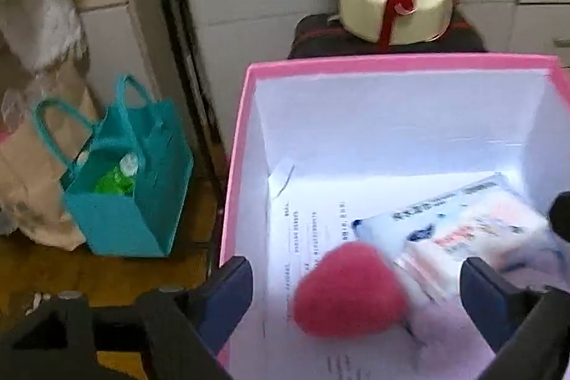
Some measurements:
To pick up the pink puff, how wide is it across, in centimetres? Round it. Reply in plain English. Close to 6 cm.
